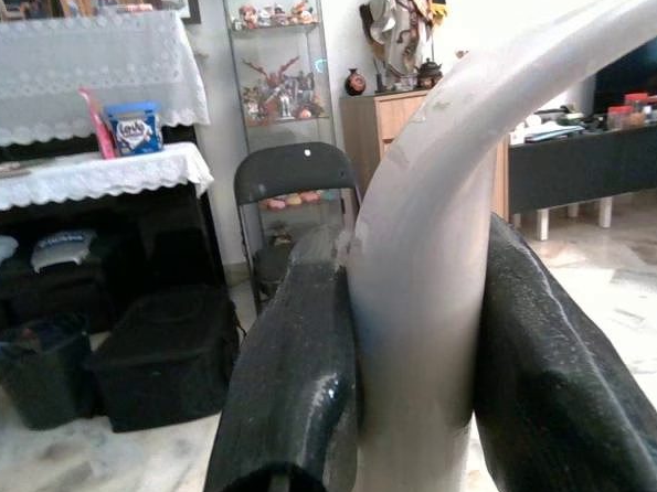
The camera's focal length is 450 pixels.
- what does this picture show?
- it shows a black two-fingered gripper around a curved grey object in a home with display shelves, a chair and lace-covered furniture.
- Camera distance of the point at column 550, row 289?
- Approximately 7.0 centimetres.
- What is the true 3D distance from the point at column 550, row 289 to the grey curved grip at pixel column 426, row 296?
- Best guess: 2.3 centimetres.
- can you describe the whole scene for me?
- a thick, curved grey object is held between two black gripper fingers in the foreground. behind it is a bright room with a marble-look floor, a black chair, a glass cabinet full of figurines and a wooden cabinet with ornaments on top. on the left, white lace cloths cover dark furniture, with a blue tub on top and a black bin and a black case on the floor.
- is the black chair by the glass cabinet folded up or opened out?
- the black chair is opened out.
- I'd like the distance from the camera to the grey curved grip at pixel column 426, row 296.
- It's roughly 6.2 centimetres from the lens.
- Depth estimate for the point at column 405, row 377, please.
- Somewhere near 6.8 centimetres.
